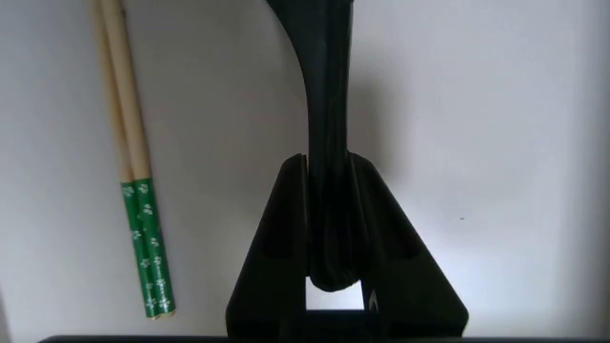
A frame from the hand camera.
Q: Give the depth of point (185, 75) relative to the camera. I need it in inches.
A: roughly 5.9 inches
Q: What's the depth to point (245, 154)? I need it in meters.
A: roughly 0.158 meters
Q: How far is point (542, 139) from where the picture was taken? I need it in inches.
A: roughly 6.1 inches
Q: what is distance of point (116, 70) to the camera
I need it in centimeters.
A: roughly 14.6 centimeters
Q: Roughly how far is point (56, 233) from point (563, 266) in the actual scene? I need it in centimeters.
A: roughly 27.7 centimeters
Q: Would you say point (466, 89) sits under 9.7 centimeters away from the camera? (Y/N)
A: N
